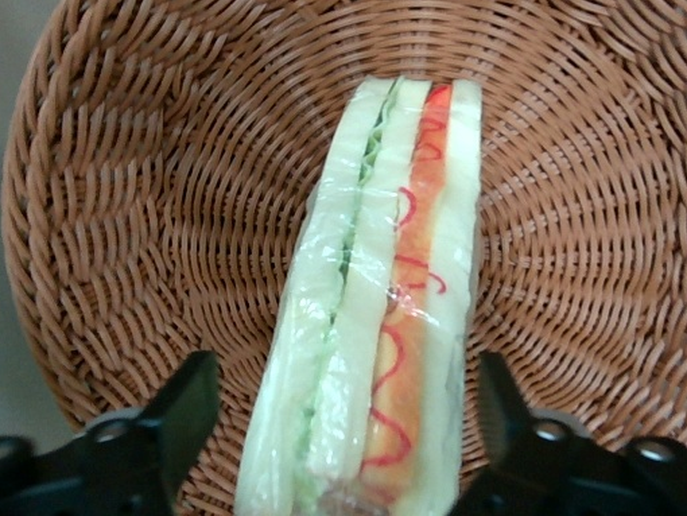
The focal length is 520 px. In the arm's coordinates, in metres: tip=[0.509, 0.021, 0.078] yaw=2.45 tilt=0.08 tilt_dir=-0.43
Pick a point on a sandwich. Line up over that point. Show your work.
Sandwich: pixel (380, 313)
Going straight down, the gripper lands at: (351, 367)
Gap right in the picture ~ 0.012 m
Gap up in the picture ~ 0.028 m
Picture right, in the arm's axes = (cos(yaw), sin(yaw)) = (cos(2.45), sin(2.45)) = (-0.770, 0.638)
Picture up, in the arm's axes = (-sin(yaw), cos(yaw)) = (-0.638, -0.770)
Move = gap right * picture right + gap up * picture up = 0.012 * (-0.770, 0.638) + 0.028 * (-0.638, -0.770) = (-0.027, -0.014) m
Target = tip + move = (0.509, 0.021) + (-0.027, -0.014) = (0.482, 0.007) m
Distance to move = sqrt((-0.027)**2 + (-0.014)**2) = 0.030 m
Lined up before moving (within 0.02 m)? 0.030 >= 0.02, so no
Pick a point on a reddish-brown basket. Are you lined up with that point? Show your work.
Reddish-brown basket: pixel (129, 140)
Going straight down, the gripper lands at: (351, 367)
Gap right in the picture ~ -0.094 m
Gap up in the picture ~ 0.068 m
Picture right, in the arm's axes = (cos(yaw), sin(yaw)) = (cos(2.45), sin(2.45)) = (-0.770, 0.638)
Picture up, in the arm's axes = (-sin(yaw), cos(yaw)) = (-0.638, -0.770)
Move = gap right * picture right + gap up * picture up = -0.094 * (-0.770, 0.638) + 0.068 * (-0.638, -0.770) = (0.029, -0.112) m
Target = tip + move = (0.509, 0.021) + (0.029, -0.112) = (0.538, -0.091) m
Distance to move = sqrt(0.029**2 + (-0.112)**2) = 0.116 m
Lined up (within 0.02 m)? 0.116 >= 0.02, so no
